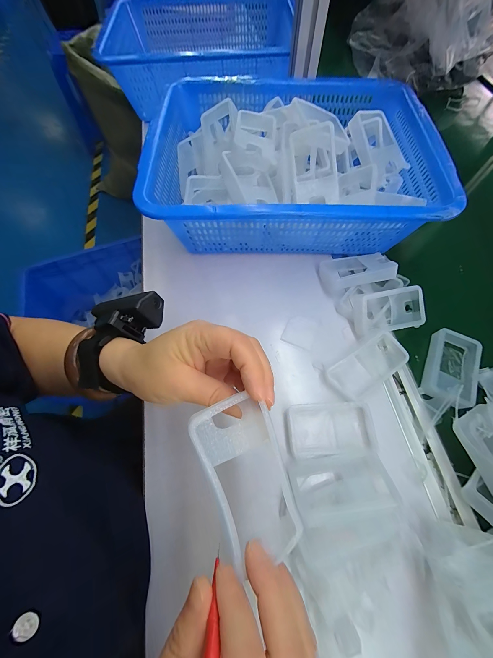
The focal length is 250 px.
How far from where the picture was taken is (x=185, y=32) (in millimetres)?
611

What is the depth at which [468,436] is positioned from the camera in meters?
0.253

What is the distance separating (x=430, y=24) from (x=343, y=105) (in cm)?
42.0

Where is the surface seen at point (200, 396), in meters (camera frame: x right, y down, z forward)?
(-0.032, 0.047, 0.176)

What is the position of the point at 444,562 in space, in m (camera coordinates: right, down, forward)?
(0.166, 0.196, 0.212)

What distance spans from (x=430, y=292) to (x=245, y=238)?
1011mm

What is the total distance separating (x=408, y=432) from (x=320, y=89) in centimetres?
53.2

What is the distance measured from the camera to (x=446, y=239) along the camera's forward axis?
0.994m

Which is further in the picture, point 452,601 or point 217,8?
point 217,8

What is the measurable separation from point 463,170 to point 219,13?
751 millimetres

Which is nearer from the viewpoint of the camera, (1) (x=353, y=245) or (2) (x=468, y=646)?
(2) (x=468, y=646)

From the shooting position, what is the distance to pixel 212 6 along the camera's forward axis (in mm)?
568

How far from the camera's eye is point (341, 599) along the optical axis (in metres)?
0.227

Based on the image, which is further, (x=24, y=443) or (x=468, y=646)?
(x=468, y=646)

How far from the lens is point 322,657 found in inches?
8.45

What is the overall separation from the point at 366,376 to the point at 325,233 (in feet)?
0.633

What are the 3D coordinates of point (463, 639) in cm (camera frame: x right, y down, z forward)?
(16.4, 23.4, 19.0)

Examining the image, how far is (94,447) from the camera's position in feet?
0.795

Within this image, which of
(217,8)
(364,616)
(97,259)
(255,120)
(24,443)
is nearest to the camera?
(24,443)

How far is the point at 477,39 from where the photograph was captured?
0.548 metres

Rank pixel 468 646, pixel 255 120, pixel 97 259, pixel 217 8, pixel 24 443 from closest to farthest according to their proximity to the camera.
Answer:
pixel 24 443
pixel 468 646
pixel 255 120
pixel 217 8
pixel 97 259

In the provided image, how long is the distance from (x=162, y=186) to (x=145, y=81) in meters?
0.332

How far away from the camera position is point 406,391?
32.3cm
